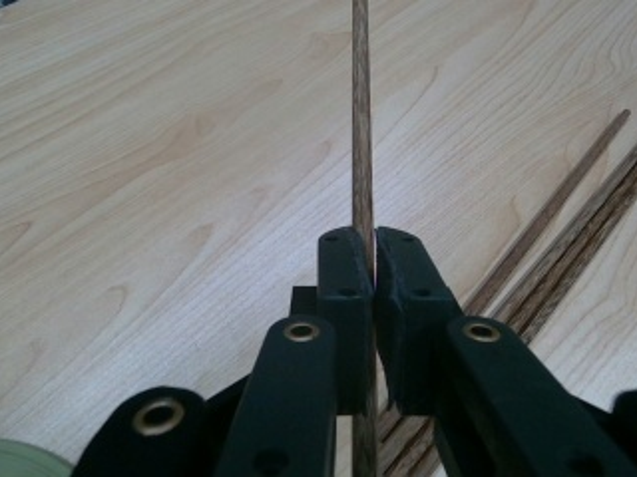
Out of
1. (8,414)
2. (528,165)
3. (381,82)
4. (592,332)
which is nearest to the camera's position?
(8,414)

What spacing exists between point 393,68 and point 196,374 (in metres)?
0.22

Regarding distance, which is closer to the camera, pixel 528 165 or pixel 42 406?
pixel 42 406

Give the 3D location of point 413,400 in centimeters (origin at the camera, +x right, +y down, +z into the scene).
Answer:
(1.7, 3.0, 7.9)

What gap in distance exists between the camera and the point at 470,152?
9.85 inches

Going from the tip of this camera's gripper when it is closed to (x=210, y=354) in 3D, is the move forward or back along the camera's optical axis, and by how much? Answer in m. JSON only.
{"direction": "forward", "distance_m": 0.079}

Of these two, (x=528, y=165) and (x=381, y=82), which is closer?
(x=528, y=165)

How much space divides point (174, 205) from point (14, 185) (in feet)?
0.29

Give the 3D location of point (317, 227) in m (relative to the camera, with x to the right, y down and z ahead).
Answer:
(0.000, -0.006, 0.224)

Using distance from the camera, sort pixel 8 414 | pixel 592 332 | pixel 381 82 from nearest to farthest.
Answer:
pixel 8 414
pixel 592 332
pixel 381 82

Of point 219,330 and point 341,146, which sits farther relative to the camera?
point 341,146

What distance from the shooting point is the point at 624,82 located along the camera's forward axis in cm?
28.2

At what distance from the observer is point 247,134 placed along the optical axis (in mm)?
252

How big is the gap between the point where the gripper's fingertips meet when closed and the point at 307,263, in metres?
0.10

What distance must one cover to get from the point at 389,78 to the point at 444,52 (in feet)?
0.16

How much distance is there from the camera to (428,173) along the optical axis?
242mm

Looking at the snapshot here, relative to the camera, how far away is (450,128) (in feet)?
0.85

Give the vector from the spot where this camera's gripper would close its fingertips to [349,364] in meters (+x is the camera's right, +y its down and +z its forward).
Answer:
(-0.005, 0.015, -0.035)

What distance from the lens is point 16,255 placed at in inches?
8.36

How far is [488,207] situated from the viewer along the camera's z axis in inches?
9.14

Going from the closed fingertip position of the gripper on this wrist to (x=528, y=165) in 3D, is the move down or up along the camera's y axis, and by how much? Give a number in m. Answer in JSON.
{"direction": "up", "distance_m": 0.049}

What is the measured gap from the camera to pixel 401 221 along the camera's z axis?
0.23 m

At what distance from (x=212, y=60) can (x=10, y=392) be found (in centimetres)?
21.4

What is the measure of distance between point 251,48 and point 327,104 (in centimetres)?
7.0

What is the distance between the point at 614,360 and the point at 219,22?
30.7cm

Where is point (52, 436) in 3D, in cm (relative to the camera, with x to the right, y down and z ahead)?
(-10.8, 8.0, 17.5)

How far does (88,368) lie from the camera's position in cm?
18.8
